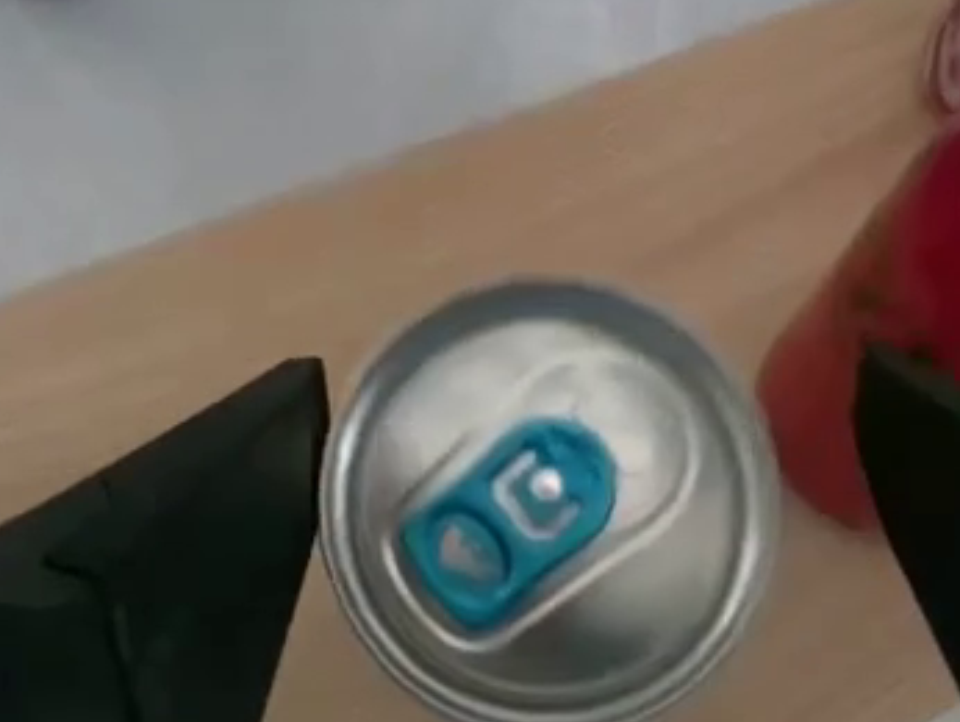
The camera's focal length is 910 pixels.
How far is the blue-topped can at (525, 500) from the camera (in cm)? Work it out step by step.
True span ≈ 5.0 cm
Opposite edges: (347, 411), (751, 614)
Apparent span = √((751 − 347)² + (614 − 411)²) = 452 px
Distance from the camera = focal length × true span / apparent span = 910 × 5.0 / 452 = 10.1 cm
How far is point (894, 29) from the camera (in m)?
0.29
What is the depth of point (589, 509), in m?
0.10
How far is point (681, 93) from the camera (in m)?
0.28
